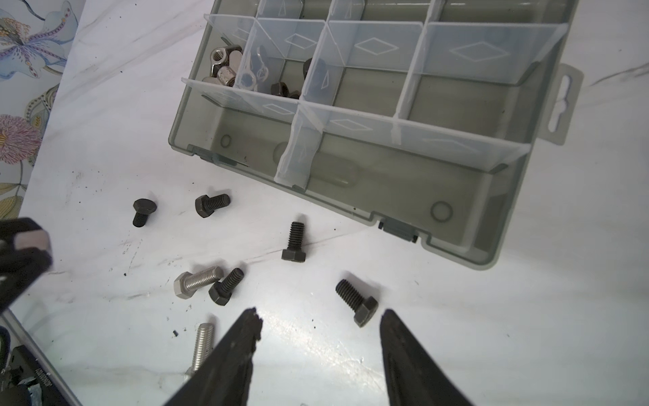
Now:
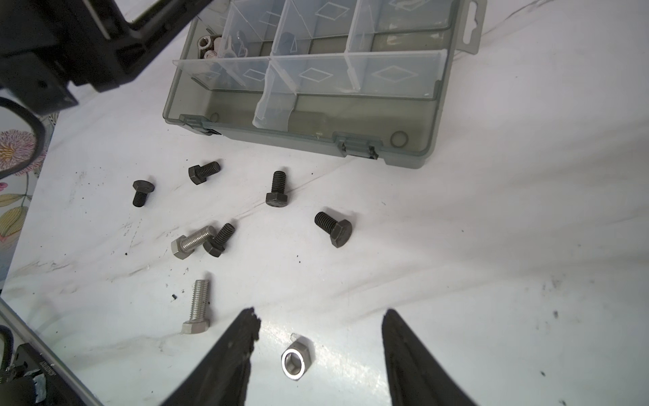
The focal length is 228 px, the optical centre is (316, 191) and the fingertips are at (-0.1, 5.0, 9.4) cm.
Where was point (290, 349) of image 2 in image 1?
out of view
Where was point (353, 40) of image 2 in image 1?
[405, 104]
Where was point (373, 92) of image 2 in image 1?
[416, 150]
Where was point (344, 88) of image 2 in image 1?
[381, 140]
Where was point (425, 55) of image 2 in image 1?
[499, 144]
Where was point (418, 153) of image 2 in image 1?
[478, 262]
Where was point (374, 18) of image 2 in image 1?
[424, 60]
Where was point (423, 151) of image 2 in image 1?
[484, 261]
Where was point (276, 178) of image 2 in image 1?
[294, 231]
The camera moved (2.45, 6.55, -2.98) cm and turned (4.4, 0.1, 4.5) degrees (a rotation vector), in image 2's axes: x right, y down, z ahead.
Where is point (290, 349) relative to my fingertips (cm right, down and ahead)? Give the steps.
In image 1: out of view, so can't triangulate
Estimated depth ≈ 20.4 cm
Right of the camera ≈ -2.3 cm
Down from the camera ≈ 13.3 cm
Offset = (right, down, depth) − fingertips = (-2.3, 13.3, 20.4) − (-0.1, 5.0, 9.4) = (-2.2, 8.3, 11.0) cm
Would the fingertips close on that exact spot? no
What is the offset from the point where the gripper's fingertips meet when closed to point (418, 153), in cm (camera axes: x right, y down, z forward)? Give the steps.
In image 1: (478, 262)
Lens distortion: small
Without the rotation = (478, 262) rotated by (-4.4, -0.1, -4.5) degrees = (487, 268)
Shift in y = 268 − 153 = 115 px
Pixels from centre = 268 − 191 = 77 px
Depth = (focal length × move down − pixels from centre × move ahead) / shift = (228 × 6.55 − 77 × (-2.98)) / 115 = (1493.4 − (-229.46)) / 115 = 1722.86 / 115 = 15.0 cm
Right of the camera ≈ 6.8 cm
Down from the camera ≈ -2.3 cm
Offset = (right, down, depth) − fingertips = (6.8, -2.3, 15.0) − (-0.1, 5.0, 9.4) = (6.9, -7.3, 5.6) cm
Would the fingertips close on that exact spot? no
